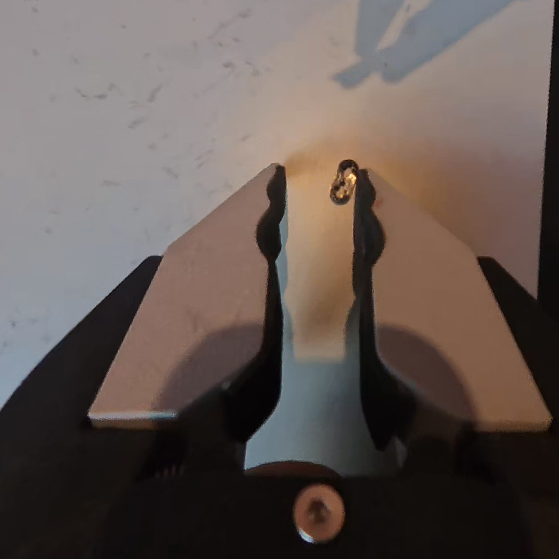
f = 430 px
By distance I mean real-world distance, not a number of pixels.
distance from the point at (x=372, y=181) to the point at (x=17, y=228) is roughly 0.125 m
distance from the point at (x=41, y=421) to the point at (x=255, y=46) is roughly 0.138 m
distance from the point at (x=405, y=324) to the point at (x=108, y=189) is roughly 0.122 m
Along the camera's viewing axis, the point at (x=405, y=324) is 0.078 m out.
The point at (x=255, y=46) sits 0.153 m from the camera.
The distance between the camera and the point at (x=108, y=189) comes out to 0.158 m.
